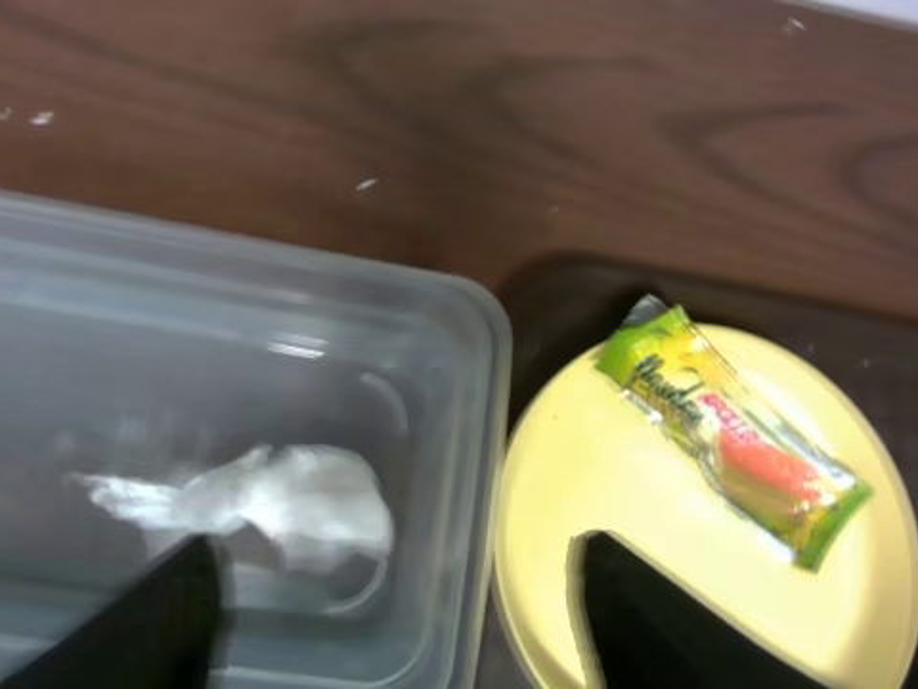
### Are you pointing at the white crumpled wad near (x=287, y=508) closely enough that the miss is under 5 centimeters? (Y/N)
N

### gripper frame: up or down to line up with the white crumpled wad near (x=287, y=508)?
down

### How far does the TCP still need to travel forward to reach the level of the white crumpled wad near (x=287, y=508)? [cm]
13.2

